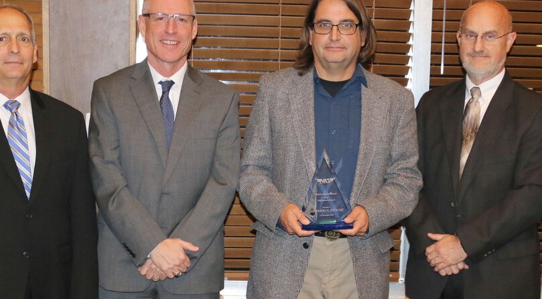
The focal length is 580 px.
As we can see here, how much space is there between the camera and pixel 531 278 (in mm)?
2529

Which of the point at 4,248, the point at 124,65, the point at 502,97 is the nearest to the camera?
the point at 4,248

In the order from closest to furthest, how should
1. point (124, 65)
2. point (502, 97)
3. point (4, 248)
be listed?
point (4, 248)
point (502, 97)
point (124, 65)

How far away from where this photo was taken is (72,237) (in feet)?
7.53

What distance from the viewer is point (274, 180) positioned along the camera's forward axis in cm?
249

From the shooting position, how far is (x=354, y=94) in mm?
2494

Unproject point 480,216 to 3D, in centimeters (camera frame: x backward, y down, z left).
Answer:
(-245, 27, -86)

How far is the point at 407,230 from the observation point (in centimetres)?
264

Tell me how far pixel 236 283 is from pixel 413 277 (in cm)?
114

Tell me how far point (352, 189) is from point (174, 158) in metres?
0.73

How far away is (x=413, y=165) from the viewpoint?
2.49 metres

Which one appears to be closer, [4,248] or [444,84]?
[4,248]

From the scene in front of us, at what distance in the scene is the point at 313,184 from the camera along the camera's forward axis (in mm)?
2247

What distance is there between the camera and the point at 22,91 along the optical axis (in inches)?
90.4

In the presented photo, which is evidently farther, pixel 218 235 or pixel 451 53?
pixel 451 53

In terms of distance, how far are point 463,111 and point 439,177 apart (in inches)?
12.5

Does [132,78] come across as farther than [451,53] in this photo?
No

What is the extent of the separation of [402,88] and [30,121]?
1.56 metres

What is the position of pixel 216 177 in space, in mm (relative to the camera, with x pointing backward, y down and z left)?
(-2416, 115, 228)

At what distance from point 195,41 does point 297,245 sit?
1.41 meters

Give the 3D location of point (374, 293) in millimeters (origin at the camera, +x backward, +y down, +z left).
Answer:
(-2406, 591, -421)

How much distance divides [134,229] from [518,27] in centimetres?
247

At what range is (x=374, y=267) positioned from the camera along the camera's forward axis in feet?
7.94
